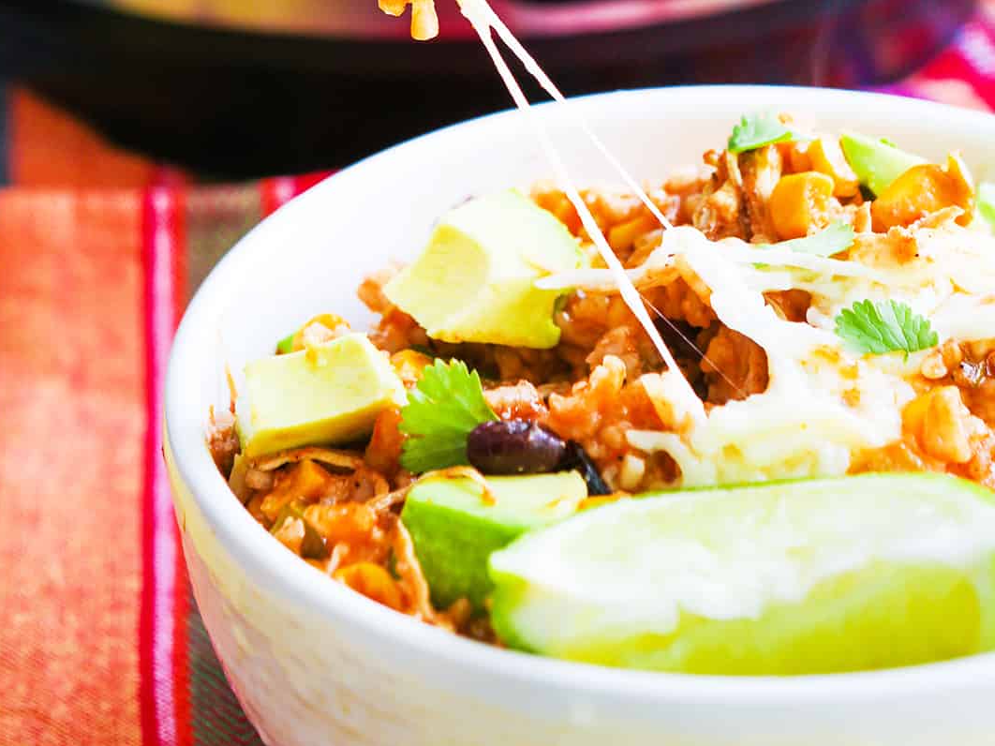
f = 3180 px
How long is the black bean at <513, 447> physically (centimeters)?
1.2 centimeters.
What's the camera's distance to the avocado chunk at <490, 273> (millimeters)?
425 millimeters.
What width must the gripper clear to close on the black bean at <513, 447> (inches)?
0.3 inches.
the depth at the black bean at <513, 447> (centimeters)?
39.6 centimeters.
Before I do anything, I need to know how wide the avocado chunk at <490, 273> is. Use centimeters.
2.1 centimeters.
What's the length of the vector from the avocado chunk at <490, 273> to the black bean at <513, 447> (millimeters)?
35 millimeters.
